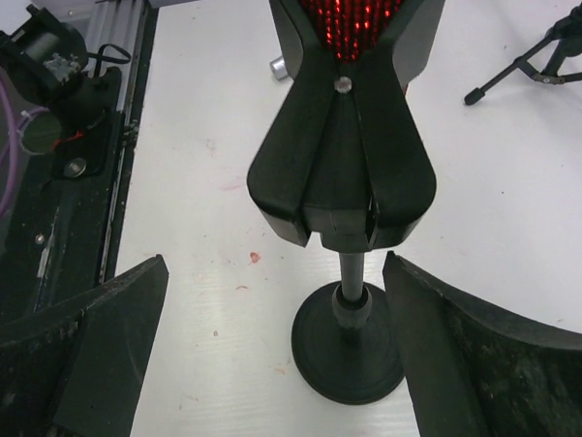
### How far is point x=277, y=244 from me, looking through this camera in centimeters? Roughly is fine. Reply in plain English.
Around 41 cm.

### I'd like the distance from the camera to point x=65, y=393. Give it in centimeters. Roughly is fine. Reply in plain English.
8 cm, roughly.

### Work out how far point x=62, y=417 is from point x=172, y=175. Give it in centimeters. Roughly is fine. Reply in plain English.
Looks like 41 cm.

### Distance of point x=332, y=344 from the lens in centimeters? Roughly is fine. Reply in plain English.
Its depth is about 35 cm.

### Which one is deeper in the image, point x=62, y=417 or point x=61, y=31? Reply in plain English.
I think point x=61, y=31.

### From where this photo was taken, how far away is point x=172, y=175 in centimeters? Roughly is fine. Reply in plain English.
Maybe 47 cm.

